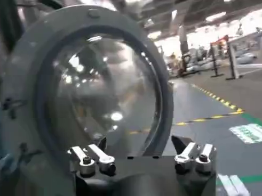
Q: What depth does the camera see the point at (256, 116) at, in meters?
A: roughly 1.498 m
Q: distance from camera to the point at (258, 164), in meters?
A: roughly 0.880 m
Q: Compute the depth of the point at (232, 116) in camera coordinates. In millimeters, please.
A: roughly 1637 mm
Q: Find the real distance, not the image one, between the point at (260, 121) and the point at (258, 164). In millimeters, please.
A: roughly 634 mm
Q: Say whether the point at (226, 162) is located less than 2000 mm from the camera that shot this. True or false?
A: true
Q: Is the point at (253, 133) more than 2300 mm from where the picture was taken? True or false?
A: false
